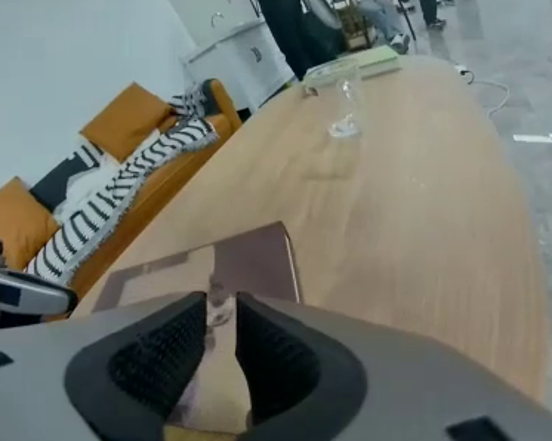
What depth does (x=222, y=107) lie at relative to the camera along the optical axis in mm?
1153

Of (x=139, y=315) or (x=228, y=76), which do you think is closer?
(x=139, y=315)

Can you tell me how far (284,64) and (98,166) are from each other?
191.8cm

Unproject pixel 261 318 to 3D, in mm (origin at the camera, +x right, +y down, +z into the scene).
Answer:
(-5, 42, 95)

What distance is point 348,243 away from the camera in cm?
21.0

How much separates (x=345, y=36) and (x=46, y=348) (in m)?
3.49

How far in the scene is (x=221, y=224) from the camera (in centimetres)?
30.0

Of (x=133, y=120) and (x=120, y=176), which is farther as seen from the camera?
(x=133, y=120)

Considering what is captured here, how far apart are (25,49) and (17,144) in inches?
25.55

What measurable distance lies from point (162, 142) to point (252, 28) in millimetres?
1306

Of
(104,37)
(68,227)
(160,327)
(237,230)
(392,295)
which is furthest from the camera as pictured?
(104,37)

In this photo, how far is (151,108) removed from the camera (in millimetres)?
1170

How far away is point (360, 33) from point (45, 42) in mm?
3332

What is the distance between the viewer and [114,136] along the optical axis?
3.442 ft

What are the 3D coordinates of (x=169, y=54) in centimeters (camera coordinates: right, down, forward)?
(-83.4, -139.1, 138.8)

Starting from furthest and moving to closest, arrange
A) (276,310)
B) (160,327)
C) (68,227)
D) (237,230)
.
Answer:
(68,227) > (237,230) > (276,310) > (160,327)

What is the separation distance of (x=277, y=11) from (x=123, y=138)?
1.40 m

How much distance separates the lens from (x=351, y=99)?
11.26 inches

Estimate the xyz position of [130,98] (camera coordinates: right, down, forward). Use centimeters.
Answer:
(-94.4, -80.7, 112.7)

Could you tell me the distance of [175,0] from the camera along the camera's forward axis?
1.41 m

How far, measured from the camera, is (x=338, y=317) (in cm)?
9.6

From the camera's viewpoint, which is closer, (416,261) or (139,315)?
(139,315)

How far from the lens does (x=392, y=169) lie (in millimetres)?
252
